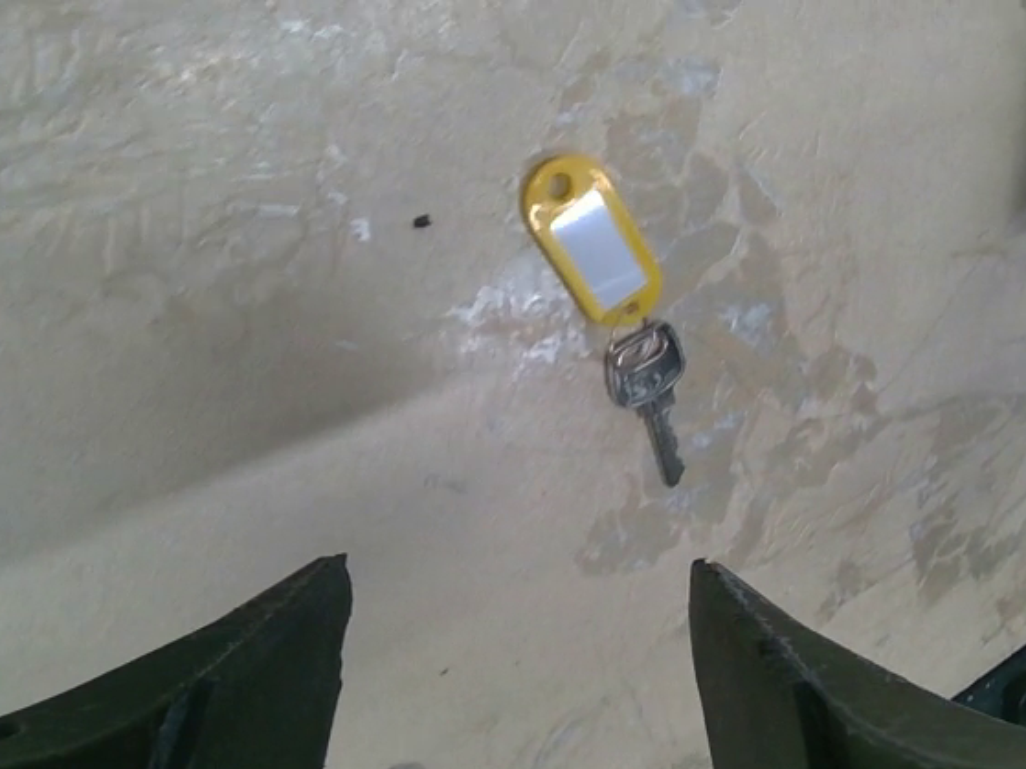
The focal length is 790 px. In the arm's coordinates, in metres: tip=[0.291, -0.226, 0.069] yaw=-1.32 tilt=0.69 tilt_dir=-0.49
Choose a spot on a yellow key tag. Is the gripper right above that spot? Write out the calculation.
Yellow key tag: pixel (579, 219)
Spot straight below the gripper: (411, 473)
Error right in the image ≈ 0.043 m
Error up in the image ≈ 0.060 m
Image right, in the arm's axes = (cos(yaw), sin(yaw)) = (cos(-1.32), sin(-1.32)) = (0.248, -0.969)
Image up, in the arm's axes = (-sin(yaw), cos(yaw)) = (0.969, 0.248)
Move = error right * image right + error up * image up = 0.043 * (0.248, -0.969) + 0.060 * (0.969, 0.248) = (0.069, -0.027) m
New position = tip + move = (0.291, -0.226) + (0.069, -0.027) = (0.360, -0.253) m
Distance to move = sqrt(0.069^2 + (-0.027)^2) = 0.074 m
Lined up (within 0.02 m)? 0.074 >= 0.02, so no
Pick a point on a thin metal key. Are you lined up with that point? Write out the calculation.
Thin metal key: pixel (643, 362)
Spot straight below the gripper: (411, 473)
Error right in the image ≈ 0.067 m
Error up in the image ≈ 0.021 m
Image right, in the arm's axes = (cos(yaw), sin(yaw)) = (cos(-1.32), sin(-1.32)) = (0.248, -0.969)
Image up, in the arm's axes = (-sin(yaw), cos(yaw)) = (0.969, 0.248)
Move = error right * image right + error up * image up = 0.067 * (0.248, -0.969) + 0.021 * (0.969, 0.248) = (0.037, -0.060) m
New position = tip + move = (0.291, -0.226) + (0.037, -0.060) = (0.328, -0.286) m
Distance to move = sqrt(0.037^2 + (-0.060)^2) = 0.070 m
Lined up (within 0.02 m)? 0.070 >= 0.02, so no
